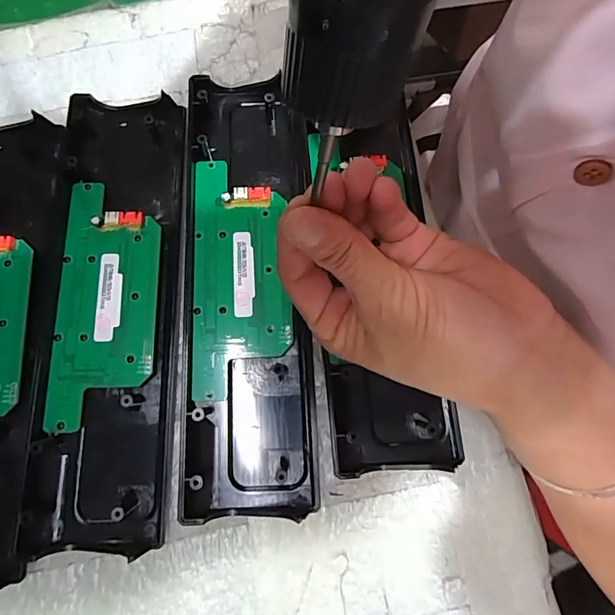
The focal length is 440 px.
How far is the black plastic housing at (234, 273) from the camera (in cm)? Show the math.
Edges: (248, 86), (248, 518)
Actual size ≈ 24.6 cm
Apparent size = 518 − 86 = 432 px
Depth = focal length × actual size / apparent size = 440 × 24.6 / 432 = 25.1 cm
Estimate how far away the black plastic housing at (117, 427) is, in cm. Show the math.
Edges: (120, 105), (91, 551)
Actual size ≈ 24.9 cm
Apparent size = √((120 − 91)² + (551 − 105)²) = 447 px
Depth = focal length × actual size / apparent size = 440 × 24.9 / 447 = 24.5 cm
